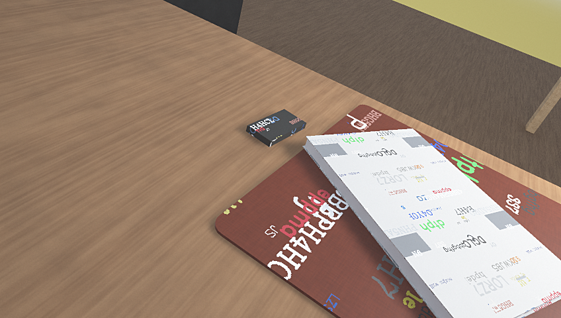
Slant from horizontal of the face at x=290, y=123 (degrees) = 0
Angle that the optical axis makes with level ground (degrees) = 35
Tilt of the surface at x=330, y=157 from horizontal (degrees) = 0
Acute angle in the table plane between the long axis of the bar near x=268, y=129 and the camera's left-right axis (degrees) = 52
